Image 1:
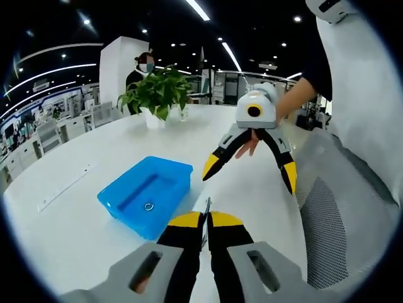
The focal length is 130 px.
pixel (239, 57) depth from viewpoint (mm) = 4078
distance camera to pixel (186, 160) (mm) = 390
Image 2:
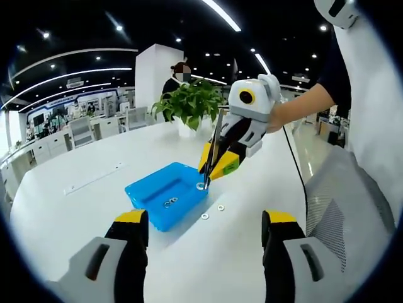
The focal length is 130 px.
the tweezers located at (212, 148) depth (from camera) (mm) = 185
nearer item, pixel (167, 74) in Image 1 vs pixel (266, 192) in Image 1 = pixel (266, 192) in Image 1
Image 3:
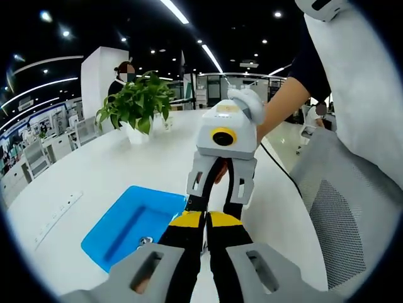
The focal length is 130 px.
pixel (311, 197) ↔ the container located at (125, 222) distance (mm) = 407
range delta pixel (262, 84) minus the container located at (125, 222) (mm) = 4715
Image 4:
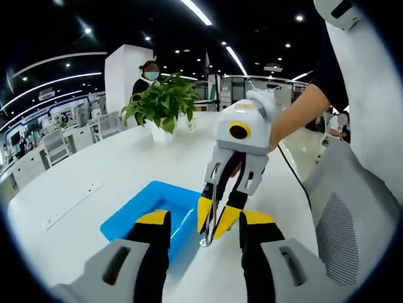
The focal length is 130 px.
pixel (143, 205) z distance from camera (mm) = 237
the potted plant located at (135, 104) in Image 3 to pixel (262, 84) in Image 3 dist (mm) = 5950
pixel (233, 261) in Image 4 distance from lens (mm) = 149
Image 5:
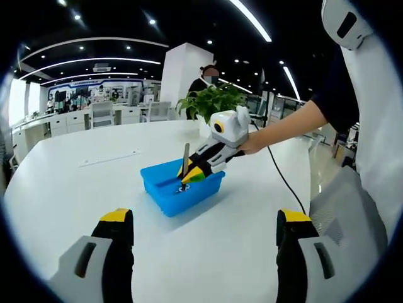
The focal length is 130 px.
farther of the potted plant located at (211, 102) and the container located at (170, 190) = potted plant
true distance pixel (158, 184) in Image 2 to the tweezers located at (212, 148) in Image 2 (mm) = 198
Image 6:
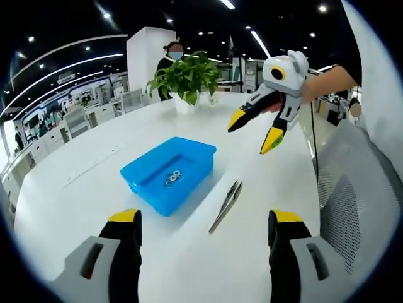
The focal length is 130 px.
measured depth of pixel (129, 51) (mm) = 2452
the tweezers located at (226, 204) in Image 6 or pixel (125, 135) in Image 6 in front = tweezers located at (226, 204) in Image 6
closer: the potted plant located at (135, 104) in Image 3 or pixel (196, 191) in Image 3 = pixel (196, 191) in Image 3
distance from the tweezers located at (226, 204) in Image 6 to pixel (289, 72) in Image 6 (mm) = 244
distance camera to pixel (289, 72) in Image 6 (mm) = 153
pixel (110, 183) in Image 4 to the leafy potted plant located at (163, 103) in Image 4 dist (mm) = 351
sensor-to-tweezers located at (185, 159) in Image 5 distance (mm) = 265
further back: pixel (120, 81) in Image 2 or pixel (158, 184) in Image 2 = pixel (120, 81) in Image 2
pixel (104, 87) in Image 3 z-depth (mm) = 2140
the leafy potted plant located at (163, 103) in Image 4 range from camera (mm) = 484
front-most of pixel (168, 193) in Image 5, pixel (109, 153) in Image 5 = pixel (168, 193) in Image 5
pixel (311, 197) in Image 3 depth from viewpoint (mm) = 227
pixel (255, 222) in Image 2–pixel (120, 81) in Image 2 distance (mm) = 6398
